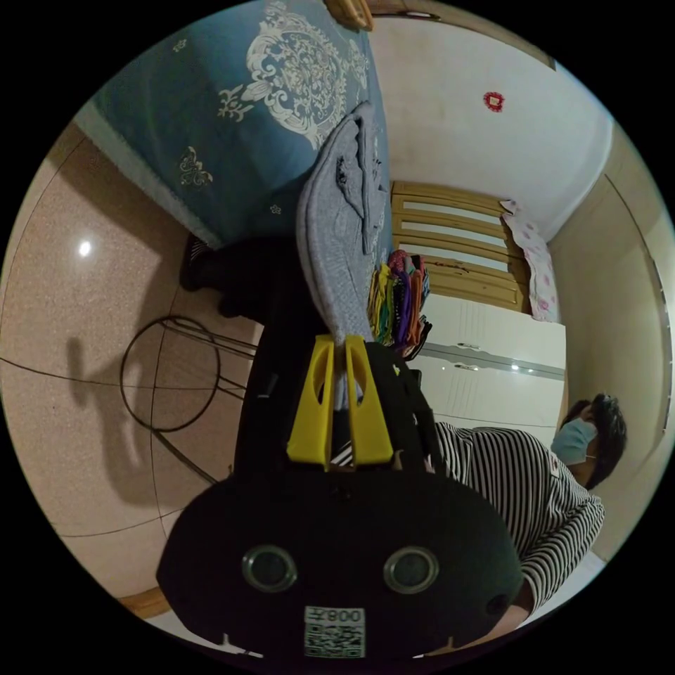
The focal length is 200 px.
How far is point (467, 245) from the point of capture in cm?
215.7

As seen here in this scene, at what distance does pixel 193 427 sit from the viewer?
0.77m

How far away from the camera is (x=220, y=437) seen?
0.94 meters

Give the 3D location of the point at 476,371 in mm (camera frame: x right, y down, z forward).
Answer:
(1430, 294, 1785)

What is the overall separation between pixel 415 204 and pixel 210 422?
351.9cm

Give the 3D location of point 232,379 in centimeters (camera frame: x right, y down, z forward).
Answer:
(-60.9, 20.0, 100.1)

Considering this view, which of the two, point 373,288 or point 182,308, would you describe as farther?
point 373,288

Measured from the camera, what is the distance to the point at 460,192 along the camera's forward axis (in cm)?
228.7

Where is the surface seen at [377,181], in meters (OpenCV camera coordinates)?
(0.172, -0.754, 0.725)

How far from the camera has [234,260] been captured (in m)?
0.46

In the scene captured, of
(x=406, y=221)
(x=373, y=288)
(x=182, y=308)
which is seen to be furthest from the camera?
(x=406, y=221)

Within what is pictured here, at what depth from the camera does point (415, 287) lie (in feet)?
3.50

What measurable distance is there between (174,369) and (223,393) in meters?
0.34

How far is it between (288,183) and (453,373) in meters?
2.10

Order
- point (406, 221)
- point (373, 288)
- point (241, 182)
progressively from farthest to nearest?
1. point (406, 221)
2. point (373, 288)
3. point (241, 182)

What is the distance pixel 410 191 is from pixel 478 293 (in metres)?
1.98

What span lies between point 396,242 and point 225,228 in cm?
245.2

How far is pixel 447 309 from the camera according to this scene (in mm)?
1986

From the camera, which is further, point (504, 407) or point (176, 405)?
point (504, 407)

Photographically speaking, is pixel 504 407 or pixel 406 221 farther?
pixel 406 221

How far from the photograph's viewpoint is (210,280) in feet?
1.68

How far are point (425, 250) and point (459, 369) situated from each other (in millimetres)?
1560

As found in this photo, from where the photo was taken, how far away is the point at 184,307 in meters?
0.66
